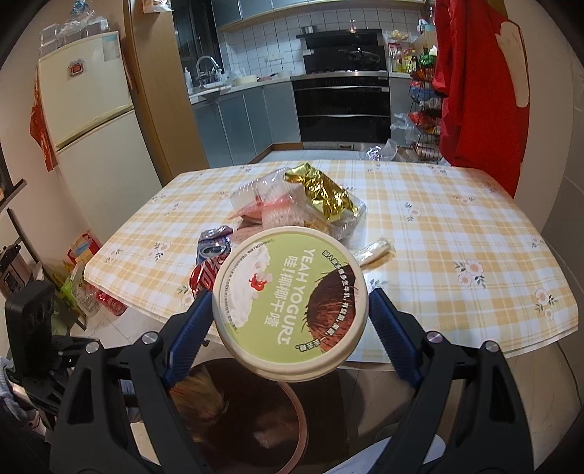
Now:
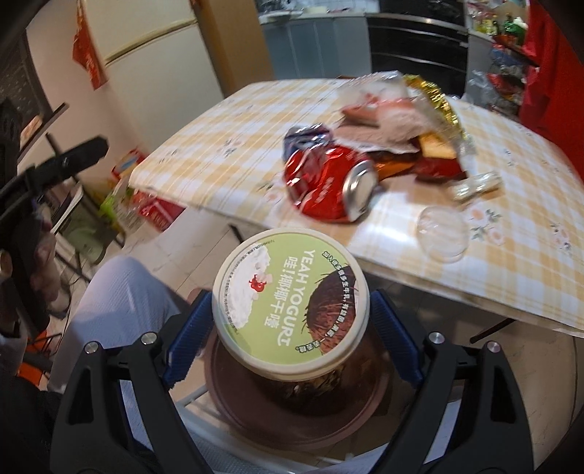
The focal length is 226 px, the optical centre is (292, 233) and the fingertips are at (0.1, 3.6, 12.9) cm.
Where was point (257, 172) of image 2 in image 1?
[178, 276]
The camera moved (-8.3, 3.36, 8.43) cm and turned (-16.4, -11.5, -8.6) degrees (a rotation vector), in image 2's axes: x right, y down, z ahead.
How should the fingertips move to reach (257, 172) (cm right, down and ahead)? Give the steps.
Same point in image 1: (178, 276)
Lens distortion: too large to triangulate
Estimated depth ≈ 33.3 cm
Right of the camera ≈ -5.3 cm
Down from the camera ≈ -9.4 cm
From the fingertips = (right, down, depth) - fingertips = (-5.3, -9.4, 33.3) - (0.1, 3.6, 12.9) = (-5.4, -13.0, 20.4) cm
Would closing now pinch that exact spot? no
